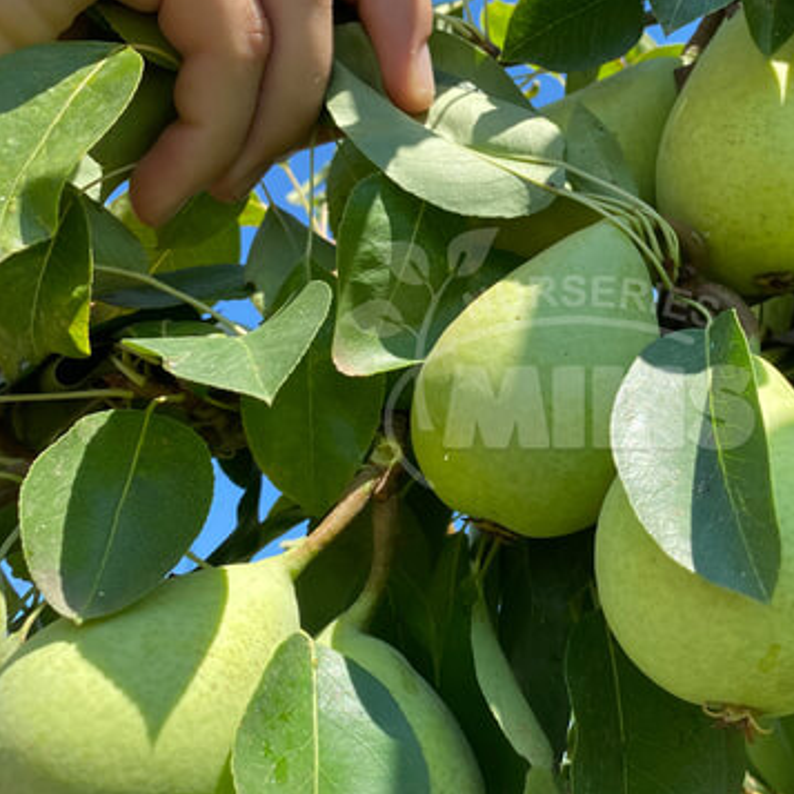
How much jaw opening does the leaf at (701, 457) require (centimetres)? Answer in a sentence.
=> From the image, the width of the leaf at (701, 457) is estimated at 3.5 cm.
